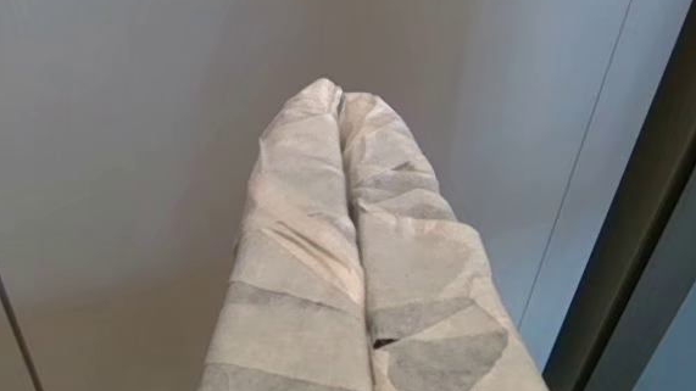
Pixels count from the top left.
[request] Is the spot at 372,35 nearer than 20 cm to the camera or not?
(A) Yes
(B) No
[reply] B
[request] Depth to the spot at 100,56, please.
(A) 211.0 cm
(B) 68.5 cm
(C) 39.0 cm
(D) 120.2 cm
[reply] C
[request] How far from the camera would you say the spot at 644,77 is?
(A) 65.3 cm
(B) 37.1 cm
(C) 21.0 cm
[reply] A
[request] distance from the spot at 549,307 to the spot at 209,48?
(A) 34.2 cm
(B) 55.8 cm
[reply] B
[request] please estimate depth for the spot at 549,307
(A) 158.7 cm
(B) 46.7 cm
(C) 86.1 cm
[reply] C
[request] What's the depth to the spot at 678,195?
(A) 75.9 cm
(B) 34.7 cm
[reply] A
